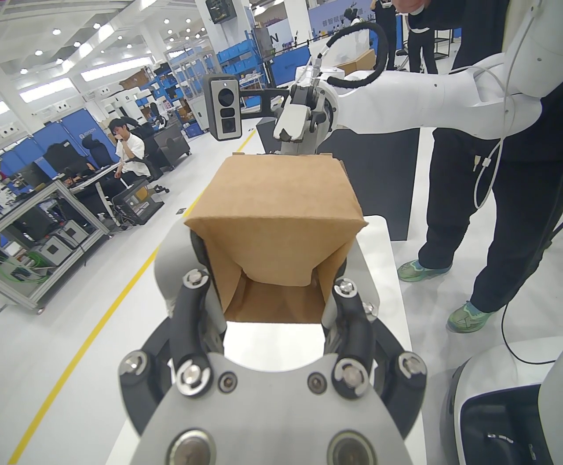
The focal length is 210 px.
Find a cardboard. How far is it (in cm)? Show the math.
Location: (278, 223)
Edge pixels: (201, 237), (353, 240)
Span in pixels = √((353 - 201)² + (240 - 237)²) = 152 px
Actual span ≈ 7.5 cm
Depth = focal length × actual span / span in pixels = 210 × 7.5 / 152 = 10.4 cm
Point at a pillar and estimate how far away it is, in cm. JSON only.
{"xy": [296, 9], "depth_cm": 512.7}
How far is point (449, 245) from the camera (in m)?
0.92
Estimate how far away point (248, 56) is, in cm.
484.7
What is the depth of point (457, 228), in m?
0.84
